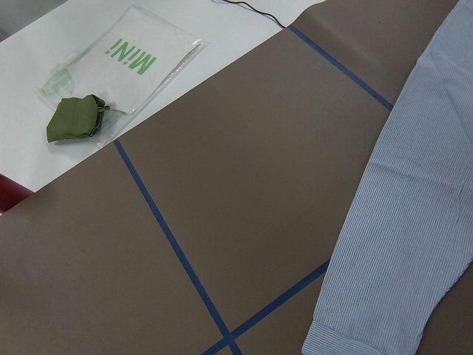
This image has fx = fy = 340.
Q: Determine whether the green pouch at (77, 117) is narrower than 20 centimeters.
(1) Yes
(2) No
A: 1
